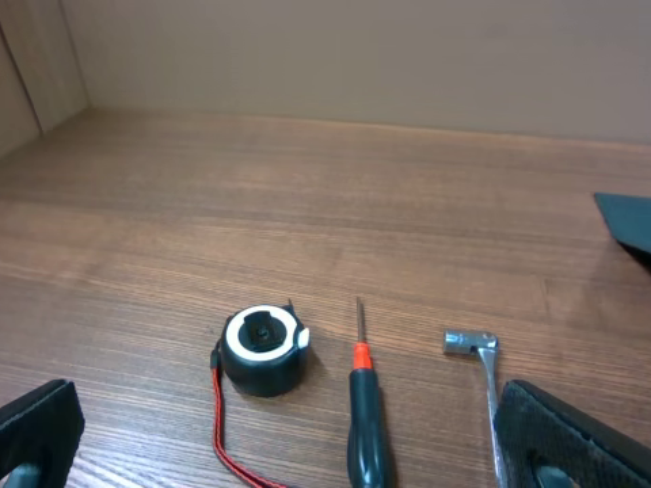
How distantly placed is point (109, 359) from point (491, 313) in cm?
27.4

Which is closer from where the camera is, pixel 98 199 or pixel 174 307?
pixel 174 307

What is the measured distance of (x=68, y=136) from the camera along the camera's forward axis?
0.591 meters

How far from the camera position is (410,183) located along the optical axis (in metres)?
0.482

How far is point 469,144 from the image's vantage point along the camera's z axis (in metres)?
0.558

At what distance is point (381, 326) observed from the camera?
320mm

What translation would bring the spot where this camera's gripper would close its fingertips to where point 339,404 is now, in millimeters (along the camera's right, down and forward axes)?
(16, 64, 174)

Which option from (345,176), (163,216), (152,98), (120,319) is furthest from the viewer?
(152,98)

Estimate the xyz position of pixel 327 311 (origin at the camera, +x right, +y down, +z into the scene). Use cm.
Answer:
(0.1, 5.0, 33.1)

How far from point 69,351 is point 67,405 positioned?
24.8 cm

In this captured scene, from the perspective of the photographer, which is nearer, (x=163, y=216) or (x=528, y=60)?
(x=163, y=216)

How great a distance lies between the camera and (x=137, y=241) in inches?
15.63

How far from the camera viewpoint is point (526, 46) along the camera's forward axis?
20.58 inches

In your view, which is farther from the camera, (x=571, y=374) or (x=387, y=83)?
(x=387, y=83)

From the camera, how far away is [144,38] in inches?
23.70

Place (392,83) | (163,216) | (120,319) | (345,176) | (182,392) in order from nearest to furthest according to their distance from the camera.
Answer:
(182,392)
(120,319)
(163,216)
(345,176)
(392,83)

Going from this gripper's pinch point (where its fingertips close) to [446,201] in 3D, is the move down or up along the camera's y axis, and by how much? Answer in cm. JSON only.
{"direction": "up", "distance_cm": 7.7}

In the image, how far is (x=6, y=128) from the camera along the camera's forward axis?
539 mm

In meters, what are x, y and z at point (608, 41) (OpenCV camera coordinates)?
(0.310, -0.223, 0.505)

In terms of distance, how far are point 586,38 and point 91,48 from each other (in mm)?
650

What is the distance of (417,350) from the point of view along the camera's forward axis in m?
0.303

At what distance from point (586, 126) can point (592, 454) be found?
0.594 meters

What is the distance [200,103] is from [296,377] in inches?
19.87

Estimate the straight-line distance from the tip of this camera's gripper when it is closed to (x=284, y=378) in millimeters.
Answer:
175

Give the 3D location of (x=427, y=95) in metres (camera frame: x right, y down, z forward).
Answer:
(0.130, -0.191, 0.576)

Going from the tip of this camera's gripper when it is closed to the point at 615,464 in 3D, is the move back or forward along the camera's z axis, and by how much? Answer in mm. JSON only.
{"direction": "back", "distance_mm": 29}

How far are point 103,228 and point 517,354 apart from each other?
37.3 centimetres
